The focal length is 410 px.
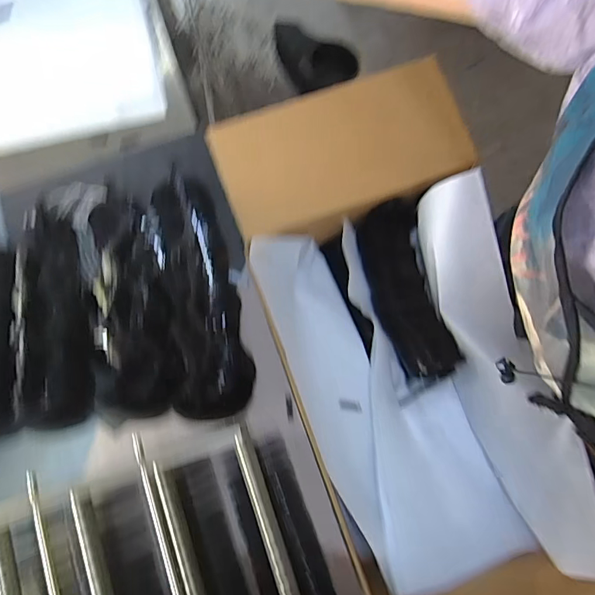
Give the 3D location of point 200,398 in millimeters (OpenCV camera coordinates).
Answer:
(-98, 103, 416)

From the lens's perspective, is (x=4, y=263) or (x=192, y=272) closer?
(x=192, y=272)

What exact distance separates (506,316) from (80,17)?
2.203 feet

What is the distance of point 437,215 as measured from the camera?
45.5cm

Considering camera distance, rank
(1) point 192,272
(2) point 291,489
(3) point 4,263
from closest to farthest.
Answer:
(2) point 291,489 → (1) point 192,272 → (3) point 4,263

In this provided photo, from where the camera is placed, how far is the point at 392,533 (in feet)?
1.452

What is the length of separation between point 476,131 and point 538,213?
1447mm

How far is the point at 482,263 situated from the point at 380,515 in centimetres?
29.9

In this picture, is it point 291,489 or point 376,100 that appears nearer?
point 291,489

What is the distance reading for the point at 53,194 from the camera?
1.589 feet

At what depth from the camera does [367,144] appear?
0.487 metres

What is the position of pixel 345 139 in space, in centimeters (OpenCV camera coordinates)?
(5.6, -18.6, 48.4)

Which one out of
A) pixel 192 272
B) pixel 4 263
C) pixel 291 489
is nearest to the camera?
pixel 291 489

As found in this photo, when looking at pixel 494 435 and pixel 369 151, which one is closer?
pixel 494 435

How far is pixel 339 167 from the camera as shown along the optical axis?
1.579 feet

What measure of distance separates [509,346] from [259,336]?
0.271 m

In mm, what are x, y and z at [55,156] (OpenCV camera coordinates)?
(-297, -173, 502)

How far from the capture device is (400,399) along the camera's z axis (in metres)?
0.502

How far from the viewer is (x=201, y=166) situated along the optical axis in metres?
0.492

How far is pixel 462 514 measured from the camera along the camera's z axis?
0.466m

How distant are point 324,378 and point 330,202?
8.26 inches

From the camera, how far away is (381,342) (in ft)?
1.687

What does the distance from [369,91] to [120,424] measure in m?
0.473
